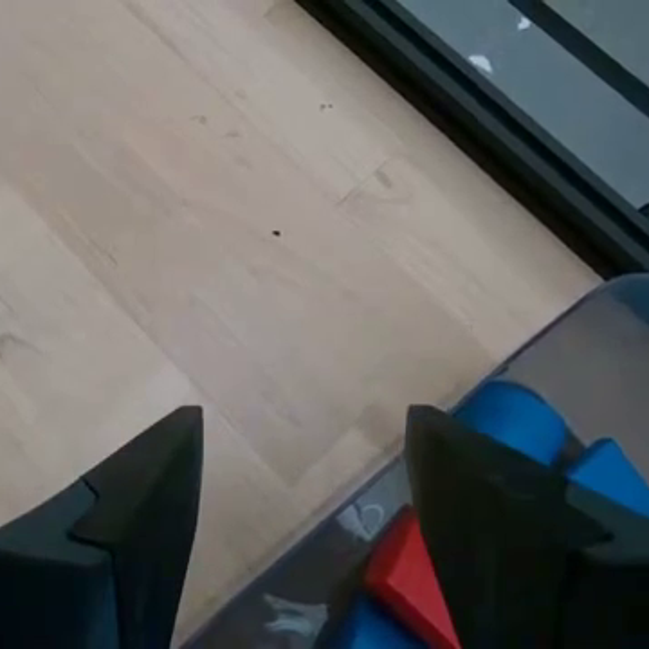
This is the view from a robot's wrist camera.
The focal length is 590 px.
Where do I need to move, side to side and up and down, to be pointing at the red block at (x=401, y=583) (centimetres)? -> 3.3 right and 7.2 down
fingertips to the red block at (x=401, y=583), forward component along the approach axis only (centimetres)? Digits only. -> 3.6
